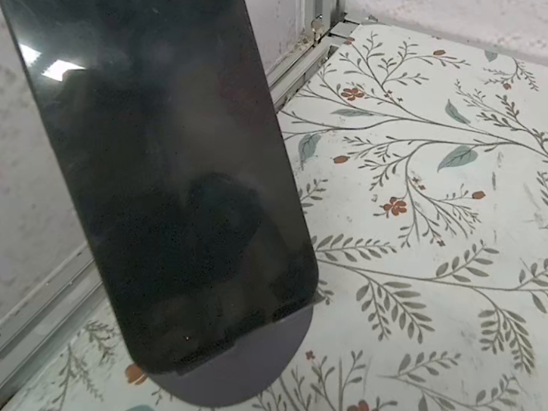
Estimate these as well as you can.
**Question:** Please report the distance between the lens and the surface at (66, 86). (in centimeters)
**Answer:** 15.8 centimeters

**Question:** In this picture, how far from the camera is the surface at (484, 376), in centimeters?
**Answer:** 21.9 centimeters

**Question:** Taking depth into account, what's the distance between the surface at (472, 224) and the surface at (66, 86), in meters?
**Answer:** 0.213 meters

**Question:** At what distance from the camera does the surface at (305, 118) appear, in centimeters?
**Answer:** 34.2 centimeters

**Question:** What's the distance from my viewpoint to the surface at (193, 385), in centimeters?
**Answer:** 22.4 centimeters

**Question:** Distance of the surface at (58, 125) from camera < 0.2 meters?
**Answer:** yes

